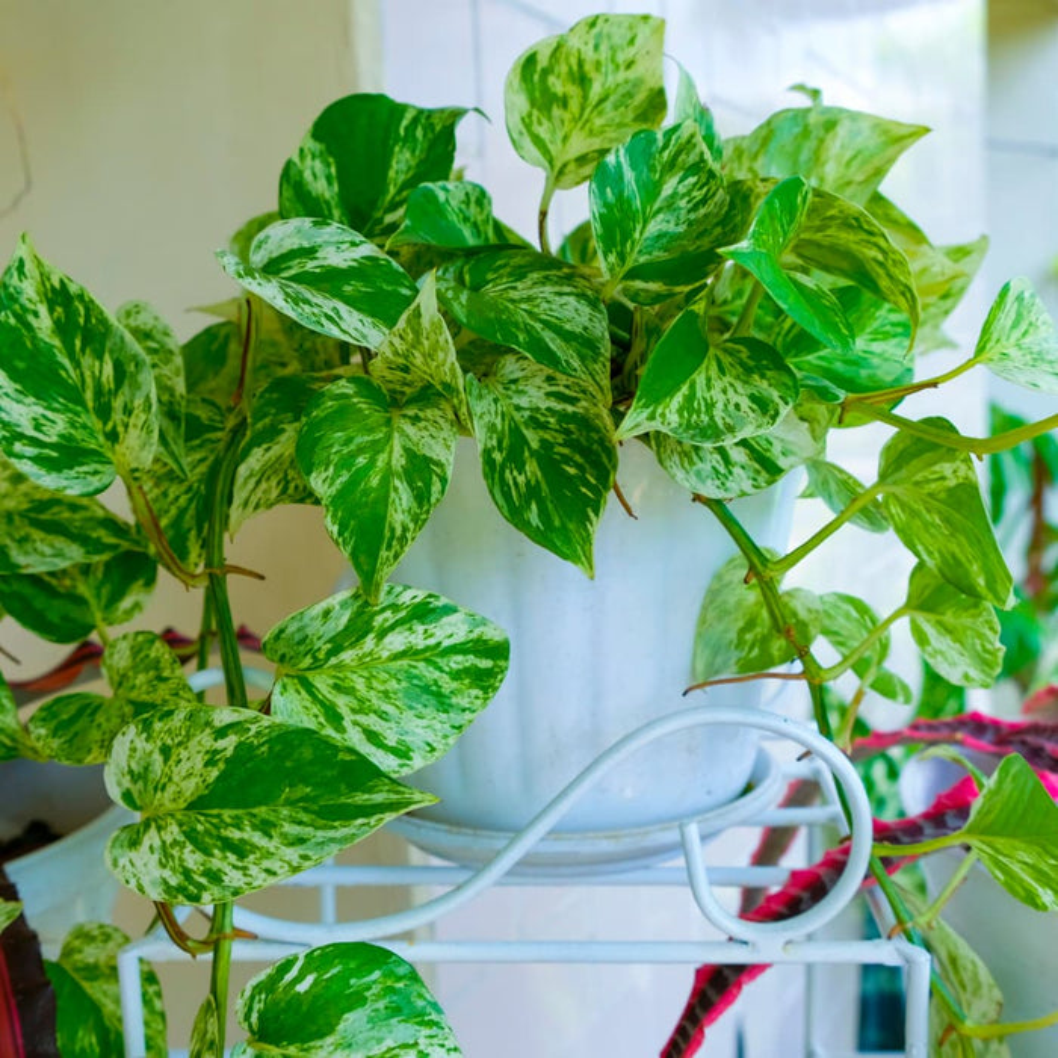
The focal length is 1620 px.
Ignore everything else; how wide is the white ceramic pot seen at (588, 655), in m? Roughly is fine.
roughly 0.13 m
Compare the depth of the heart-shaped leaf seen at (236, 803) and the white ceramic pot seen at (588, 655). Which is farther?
the white ceramic pot
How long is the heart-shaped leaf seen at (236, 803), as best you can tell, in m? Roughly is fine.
roughly 0.09 m
